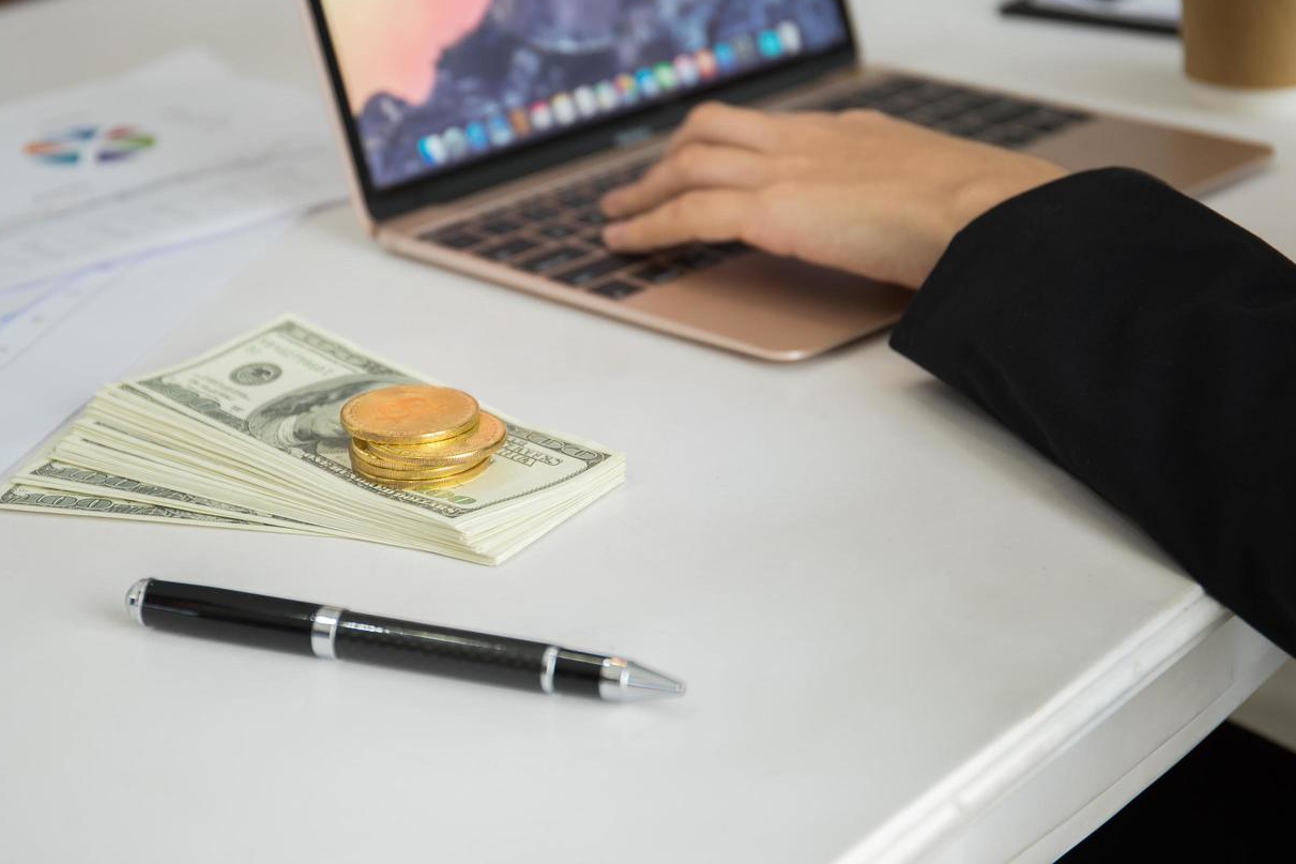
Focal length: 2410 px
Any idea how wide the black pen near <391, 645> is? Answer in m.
Just about 0.011 metres.
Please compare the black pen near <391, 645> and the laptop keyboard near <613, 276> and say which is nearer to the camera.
Pretty sure it's the black pen.
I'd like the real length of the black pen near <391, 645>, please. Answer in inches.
Approximately 5.5 inches.
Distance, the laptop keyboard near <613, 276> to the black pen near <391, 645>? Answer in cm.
~22.1 centimetres
